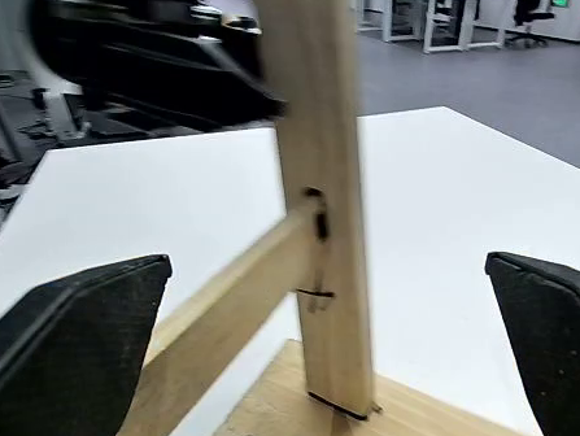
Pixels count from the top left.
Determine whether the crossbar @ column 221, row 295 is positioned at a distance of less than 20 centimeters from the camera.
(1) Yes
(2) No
1
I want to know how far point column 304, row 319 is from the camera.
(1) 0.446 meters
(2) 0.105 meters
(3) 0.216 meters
3
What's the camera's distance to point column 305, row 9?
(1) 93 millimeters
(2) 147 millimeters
2
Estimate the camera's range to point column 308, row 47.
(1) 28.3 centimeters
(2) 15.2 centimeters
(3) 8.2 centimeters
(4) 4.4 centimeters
2
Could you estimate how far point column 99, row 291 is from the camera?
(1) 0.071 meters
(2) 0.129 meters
1
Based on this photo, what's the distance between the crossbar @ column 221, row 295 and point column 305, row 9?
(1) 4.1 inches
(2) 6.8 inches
1
